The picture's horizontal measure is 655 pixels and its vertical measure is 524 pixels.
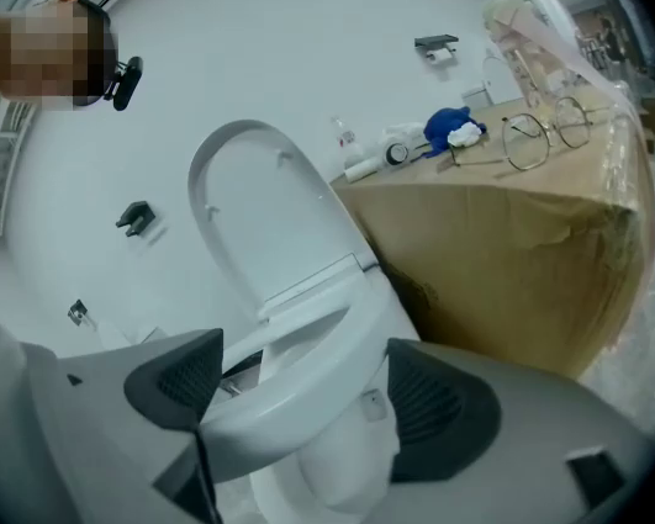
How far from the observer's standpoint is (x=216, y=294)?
828 mm

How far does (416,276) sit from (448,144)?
252 mm

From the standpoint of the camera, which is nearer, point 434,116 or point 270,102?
point 434,116

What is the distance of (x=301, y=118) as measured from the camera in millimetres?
622

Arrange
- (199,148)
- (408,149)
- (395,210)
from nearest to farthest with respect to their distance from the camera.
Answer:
(395,210)
(408,149)
(199,148)

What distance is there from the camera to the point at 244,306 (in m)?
0.505

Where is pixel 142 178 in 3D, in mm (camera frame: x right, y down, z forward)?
(-837, -372, 554)

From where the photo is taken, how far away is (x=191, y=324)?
86.8 centimetres

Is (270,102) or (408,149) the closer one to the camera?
(408,149)

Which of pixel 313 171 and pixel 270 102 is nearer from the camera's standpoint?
pixel 313 171

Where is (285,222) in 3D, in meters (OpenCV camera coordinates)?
(-0.111, -0.105, 0.476)

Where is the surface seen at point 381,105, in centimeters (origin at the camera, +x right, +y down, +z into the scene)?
(25.9, -68.0, 65.4)

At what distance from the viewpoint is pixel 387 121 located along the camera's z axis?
685 millimetres

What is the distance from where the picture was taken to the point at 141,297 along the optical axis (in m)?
0.755

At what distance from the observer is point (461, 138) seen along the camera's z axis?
0.775 ft

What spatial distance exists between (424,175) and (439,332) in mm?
321

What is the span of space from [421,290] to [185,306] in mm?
1063

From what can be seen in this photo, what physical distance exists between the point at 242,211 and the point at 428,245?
45.1 centimetres

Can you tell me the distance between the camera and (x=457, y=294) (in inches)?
9.22

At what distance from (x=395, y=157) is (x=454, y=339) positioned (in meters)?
0.378

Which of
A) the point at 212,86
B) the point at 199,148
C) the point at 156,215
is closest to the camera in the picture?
the point at 199,148

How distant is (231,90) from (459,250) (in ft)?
3.037

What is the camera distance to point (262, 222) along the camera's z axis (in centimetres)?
47.6
